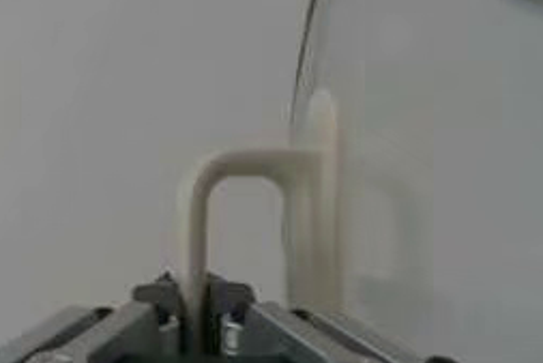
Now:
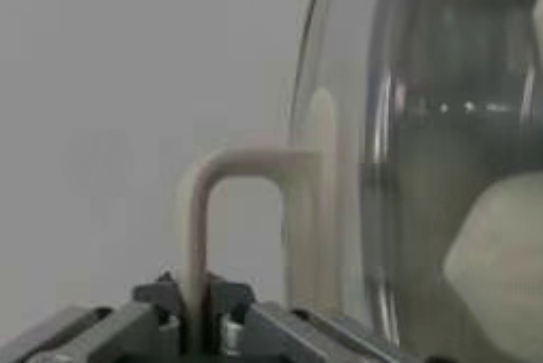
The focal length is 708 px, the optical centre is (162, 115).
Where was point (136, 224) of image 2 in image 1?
out of view
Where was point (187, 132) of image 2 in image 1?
out of view
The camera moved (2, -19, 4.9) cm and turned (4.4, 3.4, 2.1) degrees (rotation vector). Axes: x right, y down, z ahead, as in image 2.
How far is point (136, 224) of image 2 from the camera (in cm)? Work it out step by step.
In image 1: out of view, so can't triangulate
Depth ≈ 48.7 cm
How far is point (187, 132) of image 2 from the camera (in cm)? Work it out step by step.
In image 1: out of view, so can't triangulate
Depth ≈ 49.3 cm
